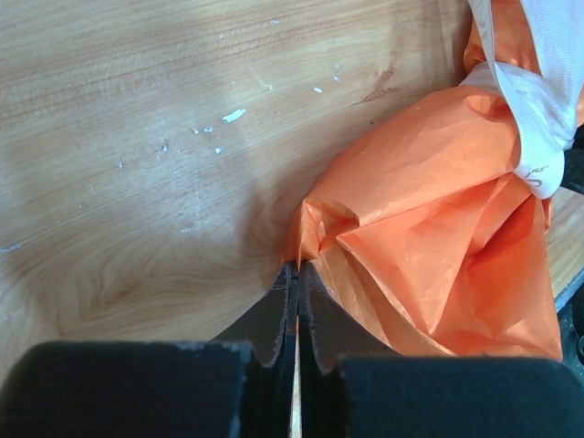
the spot at pixel (x=66, y=94) z-depth ... 4.3 inches
the spot at pixel (x=66, y=94) ↔ the spot at pixel (x=179, y=314) distance ... 3.0 inches
the spot at pixel (x=35, y=325) camera depth ... 4.4 inches
the spot at pixel (x=179, y=314) depth from viewpoint ... 5.4 inches
depth at the spot at pixel (x=85, y=181) ... 4.6 inches
the spot at pixel (x=245, y=262) range from camera ... 5.8 inches
the spot at pixel (x=219, y=401) z-depth ... 1.2 inches
distance from camera to the spot at pixel (x=382, y=202) ... 5.1 inches
